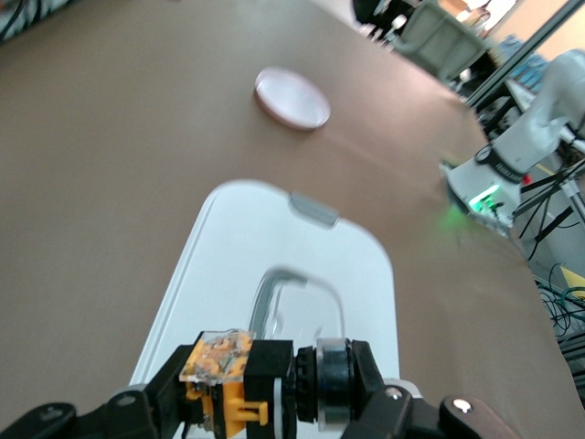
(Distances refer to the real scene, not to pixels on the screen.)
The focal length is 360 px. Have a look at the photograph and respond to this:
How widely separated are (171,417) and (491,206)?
3.150 feet

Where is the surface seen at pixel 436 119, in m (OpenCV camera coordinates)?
(0.490, -0.362, 1.224)

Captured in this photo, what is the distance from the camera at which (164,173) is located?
0.55 meters

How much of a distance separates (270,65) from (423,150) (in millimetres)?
497

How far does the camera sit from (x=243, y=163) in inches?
25.48

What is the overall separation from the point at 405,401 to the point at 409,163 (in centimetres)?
90.6

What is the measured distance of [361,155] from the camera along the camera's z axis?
2.800 feet

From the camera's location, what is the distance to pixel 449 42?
1991 millimetres

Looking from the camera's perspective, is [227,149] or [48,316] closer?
[48,316]

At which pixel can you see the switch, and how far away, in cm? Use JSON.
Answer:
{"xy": [260, 381], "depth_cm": 12.2}

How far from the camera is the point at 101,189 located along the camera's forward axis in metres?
0.49

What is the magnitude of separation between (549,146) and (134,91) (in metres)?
0.89

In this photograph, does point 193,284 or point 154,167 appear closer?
point 193,284

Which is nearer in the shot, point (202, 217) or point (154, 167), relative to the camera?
point (202, 217)

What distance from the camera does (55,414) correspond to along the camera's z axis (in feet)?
0.33

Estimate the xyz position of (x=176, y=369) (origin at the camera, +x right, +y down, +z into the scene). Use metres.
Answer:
(-0.045, 0.055, 0.133)

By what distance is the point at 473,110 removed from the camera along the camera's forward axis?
4.923 feet

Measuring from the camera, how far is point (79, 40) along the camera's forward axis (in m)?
0.64
